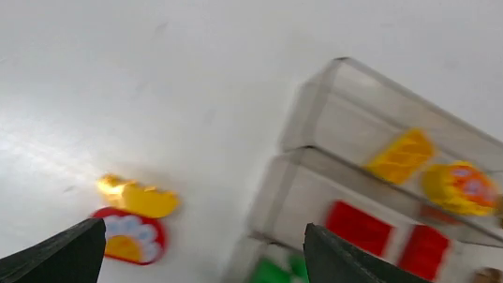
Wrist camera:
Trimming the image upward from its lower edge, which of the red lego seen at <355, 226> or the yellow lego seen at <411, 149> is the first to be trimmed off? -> the red lego
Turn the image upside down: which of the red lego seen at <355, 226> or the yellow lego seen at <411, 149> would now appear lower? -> the yellow lego
